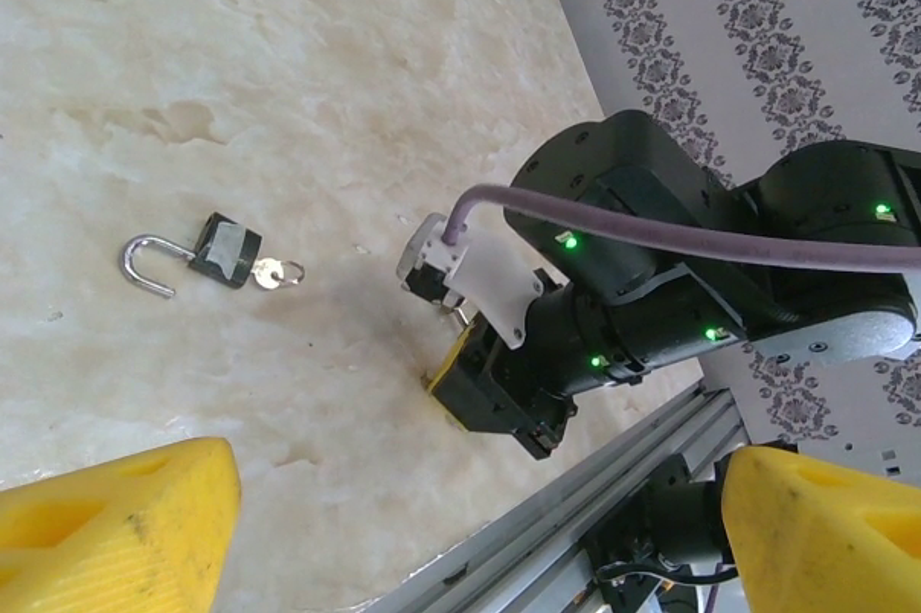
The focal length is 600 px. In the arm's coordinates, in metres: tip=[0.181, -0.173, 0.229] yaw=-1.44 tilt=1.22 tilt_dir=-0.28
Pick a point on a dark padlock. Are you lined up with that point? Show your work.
Dark padlock: pixel (229, 253)
Where the gripper would land, going straight down: (40, 564)
Error right in the image ≈ 0.031 m
Error up in the image ≈ 0.145 m
Image right, in the arm's axes = (cos(yaw), sin(yaw)) = (cos(-1.44), sin(-1.44)) = (0.130, -0.991)
Image up, in the arm's axes = (-sin(yaw), cos(yaw)) = (0.991, 0.130)
Move = error right * image right + error up * image up = 0.031 * (0.130, -0.991) + 0.145 * (0.991, 0.130) = (0.148, -0.012) m
New position = tip + move = (0.181, -0.173) + (0.148, -0.012) = (0.329, -0.185) m
Distance to move = sqrt(0.148^2 + (-0.012)^2) = 0.148 m
Lined up (within 0.02 m)? 0.148 >= 0.02, so no
